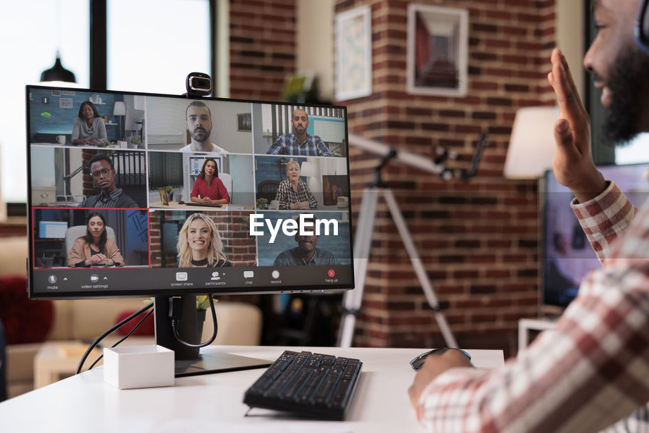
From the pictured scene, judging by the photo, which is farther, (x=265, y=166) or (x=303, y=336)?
(x=303, y=336)

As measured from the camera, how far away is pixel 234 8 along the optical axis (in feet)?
18.5

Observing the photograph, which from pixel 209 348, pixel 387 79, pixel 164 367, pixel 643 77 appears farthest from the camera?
pixel 387 79

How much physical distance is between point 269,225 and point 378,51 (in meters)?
2.82

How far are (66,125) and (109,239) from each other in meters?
0.21

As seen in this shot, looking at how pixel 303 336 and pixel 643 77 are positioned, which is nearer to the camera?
pixel 643 77

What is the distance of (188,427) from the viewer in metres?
1.01

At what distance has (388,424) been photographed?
109cm

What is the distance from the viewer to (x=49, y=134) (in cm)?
142

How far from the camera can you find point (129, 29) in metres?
5.47

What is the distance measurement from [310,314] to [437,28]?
1.70m

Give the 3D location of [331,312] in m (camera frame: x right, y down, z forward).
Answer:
(0.04, 0.55, 4.60)

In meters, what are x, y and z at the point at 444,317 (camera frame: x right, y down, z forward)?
(0.64, 0.53, 4.25)

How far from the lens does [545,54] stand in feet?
14.7

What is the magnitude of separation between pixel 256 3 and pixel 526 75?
211 centimetres

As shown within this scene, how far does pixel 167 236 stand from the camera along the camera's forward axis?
1480mm

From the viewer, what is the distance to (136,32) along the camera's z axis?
5.50m

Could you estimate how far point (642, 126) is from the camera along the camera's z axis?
93 cm

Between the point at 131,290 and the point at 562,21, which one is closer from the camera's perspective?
the point at 131,290

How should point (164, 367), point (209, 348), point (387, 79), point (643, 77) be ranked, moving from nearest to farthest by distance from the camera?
point (643, 77)
point (164, 367)
point (209, 348)
point (387, 79)

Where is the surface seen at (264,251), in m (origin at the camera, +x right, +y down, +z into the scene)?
(-0.12, 0.07, 1.56)

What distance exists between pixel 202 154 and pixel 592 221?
71 cm

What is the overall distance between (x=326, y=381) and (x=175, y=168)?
0.50 m
